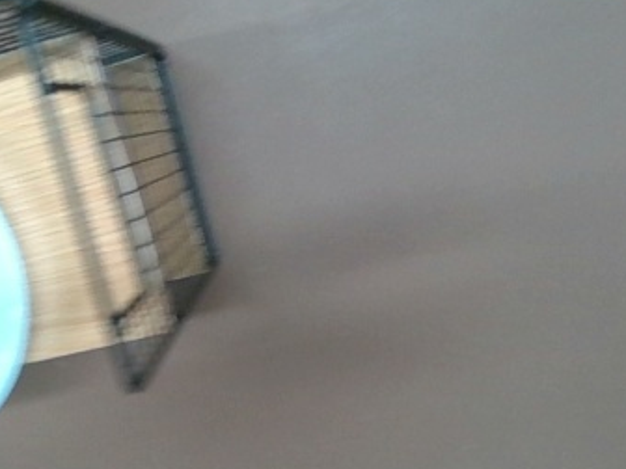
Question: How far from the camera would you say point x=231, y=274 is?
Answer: 51.9 cm

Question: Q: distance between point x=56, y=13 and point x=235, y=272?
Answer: 25.0 cm

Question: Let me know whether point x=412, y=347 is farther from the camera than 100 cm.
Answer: no

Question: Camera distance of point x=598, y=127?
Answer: 50.1 cm

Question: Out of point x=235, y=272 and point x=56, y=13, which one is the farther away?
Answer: point x=235, y=272

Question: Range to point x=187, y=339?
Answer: 52.8 cm

